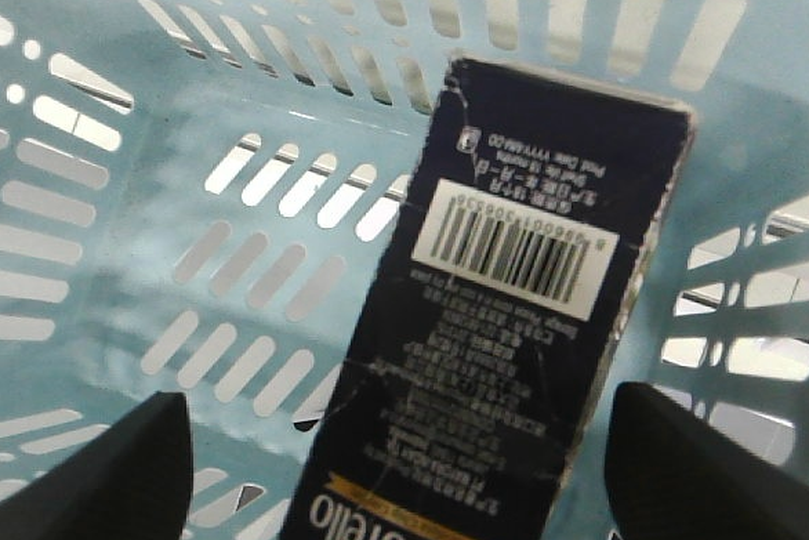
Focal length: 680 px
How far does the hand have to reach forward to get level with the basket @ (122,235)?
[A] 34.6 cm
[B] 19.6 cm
B
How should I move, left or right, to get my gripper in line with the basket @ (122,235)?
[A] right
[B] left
B
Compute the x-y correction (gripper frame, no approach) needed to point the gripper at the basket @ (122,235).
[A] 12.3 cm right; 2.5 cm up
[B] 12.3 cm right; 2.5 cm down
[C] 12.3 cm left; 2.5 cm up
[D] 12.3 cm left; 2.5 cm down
D
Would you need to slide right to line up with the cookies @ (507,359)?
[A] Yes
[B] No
A
